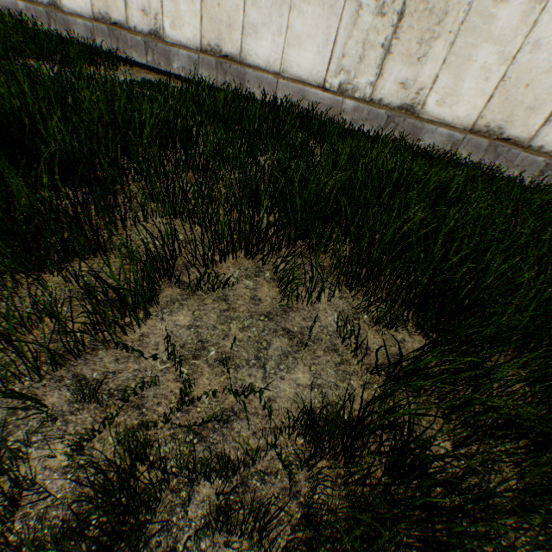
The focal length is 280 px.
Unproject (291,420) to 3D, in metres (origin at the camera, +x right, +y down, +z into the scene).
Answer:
(0.10, 0.91, 1.74)

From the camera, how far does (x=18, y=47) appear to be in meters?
6.70

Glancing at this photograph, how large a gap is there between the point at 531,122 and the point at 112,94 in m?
8.42

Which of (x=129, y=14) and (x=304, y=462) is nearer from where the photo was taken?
(x=304, y=462)

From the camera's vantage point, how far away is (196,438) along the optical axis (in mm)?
1563

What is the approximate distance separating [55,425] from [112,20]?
11200mm

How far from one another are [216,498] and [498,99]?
27.9 feet

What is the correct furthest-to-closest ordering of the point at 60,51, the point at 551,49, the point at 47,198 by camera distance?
the point at 60,51
the point at 551,49
the point at 47,198

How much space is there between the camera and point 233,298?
239 cm

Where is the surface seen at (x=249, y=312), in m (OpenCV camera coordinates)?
(-0.22, 0.31, 2.31)

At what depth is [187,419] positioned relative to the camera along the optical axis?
163 cm

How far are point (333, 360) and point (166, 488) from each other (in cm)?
130

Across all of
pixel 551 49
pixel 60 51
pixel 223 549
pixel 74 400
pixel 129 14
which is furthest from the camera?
pixel 129 14

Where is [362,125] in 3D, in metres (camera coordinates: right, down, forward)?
(2.26, -3.93, 7.20)

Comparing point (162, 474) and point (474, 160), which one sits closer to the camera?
point (162, 474)

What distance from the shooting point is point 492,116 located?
6.20 m

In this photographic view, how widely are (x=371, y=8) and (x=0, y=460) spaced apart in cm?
871

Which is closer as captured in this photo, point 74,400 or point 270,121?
point 74,400

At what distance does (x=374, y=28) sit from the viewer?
6.10m

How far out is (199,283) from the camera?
7.37 feet

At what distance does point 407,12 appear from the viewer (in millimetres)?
5785

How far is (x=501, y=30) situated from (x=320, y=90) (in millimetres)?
3705

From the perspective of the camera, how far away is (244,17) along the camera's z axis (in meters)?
6.88
